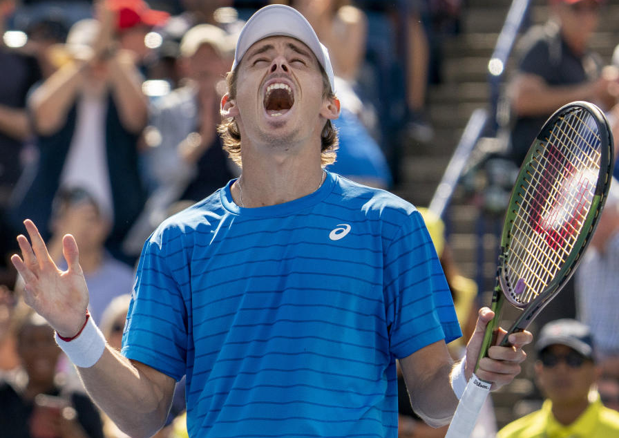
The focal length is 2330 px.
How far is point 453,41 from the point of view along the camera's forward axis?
23.6 metres

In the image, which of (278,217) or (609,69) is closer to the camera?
(278,217)

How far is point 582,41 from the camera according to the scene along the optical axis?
634 inches

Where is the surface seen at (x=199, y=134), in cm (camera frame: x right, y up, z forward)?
(-70, 54, 1482)

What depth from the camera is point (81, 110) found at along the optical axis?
50.8 ft

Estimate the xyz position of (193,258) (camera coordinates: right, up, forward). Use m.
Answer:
(-0.31, -0.11, 6.19)

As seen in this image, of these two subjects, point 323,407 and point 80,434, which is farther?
point 80,434

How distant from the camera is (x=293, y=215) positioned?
20.2ft

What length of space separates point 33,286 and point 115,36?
452 inches

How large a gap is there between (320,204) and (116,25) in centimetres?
1127

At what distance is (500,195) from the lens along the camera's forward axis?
15.6 m

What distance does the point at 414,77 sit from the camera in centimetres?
2133

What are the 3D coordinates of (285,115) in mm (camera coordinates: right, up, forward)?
(-63, 276, 6196)

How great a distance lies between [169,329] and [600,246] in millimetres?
7706

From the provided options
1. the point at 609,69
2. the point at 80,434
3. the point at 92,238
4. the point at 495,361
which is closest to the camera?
the point at 495,361

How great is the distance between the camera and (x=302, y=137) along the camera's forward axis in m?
6.34

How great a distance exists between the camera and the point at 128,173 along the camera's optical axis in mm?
15383

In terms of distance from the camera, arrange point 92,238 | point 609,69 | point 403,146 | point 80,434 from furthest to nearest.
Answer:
point 403,146, point 609,69, point 92,238, point 80,434

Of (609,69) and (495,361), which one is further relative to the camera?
(609,69)

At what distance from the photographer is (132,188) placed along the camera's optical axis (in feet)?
50.4

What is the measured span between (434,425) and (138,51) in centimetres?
1147

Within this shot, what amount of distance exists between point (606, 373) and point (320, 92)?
6929 mm

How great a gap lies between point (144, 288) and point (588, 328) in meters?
6.33
